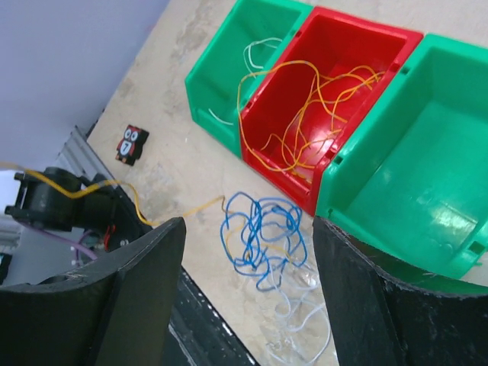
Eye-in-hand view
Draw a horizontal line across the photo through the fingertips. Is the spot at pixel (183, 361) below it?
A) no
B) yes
B)
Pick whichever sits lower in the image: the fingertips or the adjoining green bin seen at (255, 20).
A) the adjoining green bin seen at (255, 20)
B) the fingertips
B)
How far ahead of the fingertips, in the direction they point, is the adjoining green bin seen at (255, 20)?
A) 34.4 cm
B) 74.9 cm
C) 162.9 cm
A)
